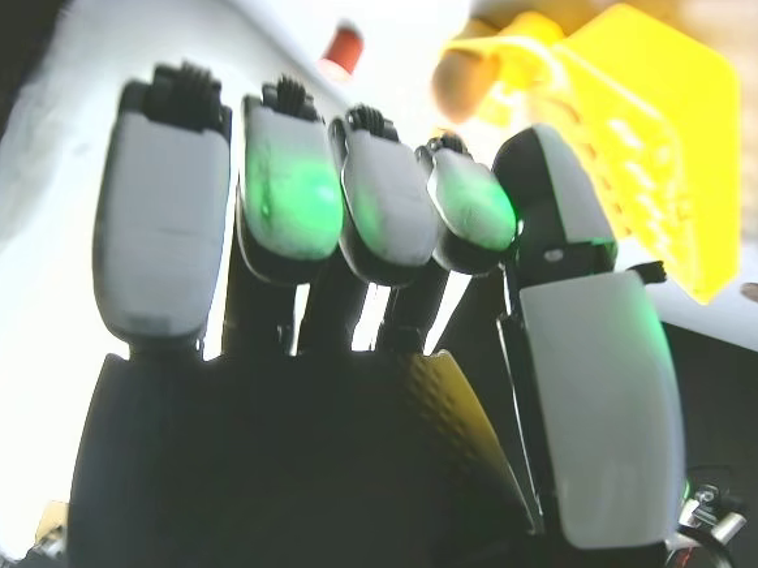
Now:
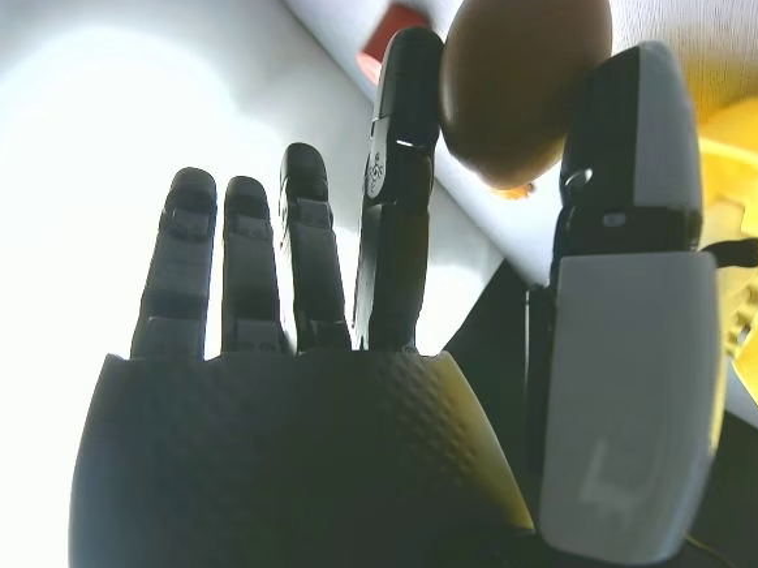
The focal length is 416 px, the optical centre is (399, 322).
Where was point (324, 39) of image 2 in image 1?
[309, 68]
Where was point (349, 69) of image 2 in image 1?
[329, 87]
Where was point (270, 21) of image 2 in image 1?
[273, 62]
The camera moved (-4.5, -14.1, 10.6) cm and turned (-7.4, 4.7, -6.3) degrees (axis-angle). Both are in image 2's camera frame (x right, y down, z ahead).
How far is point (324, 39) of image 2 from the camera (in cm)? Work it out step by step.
Match in image 1: (309, 68)
Lens distortion: too large to triangulate
Depth by eye ≈ 29.0 cm
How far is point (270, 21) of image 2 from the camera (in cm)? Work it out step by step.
Match in image 1: (273, 62)
Lens distortion: too large to triangulate
Depth by eye ≈ 27.8 cm
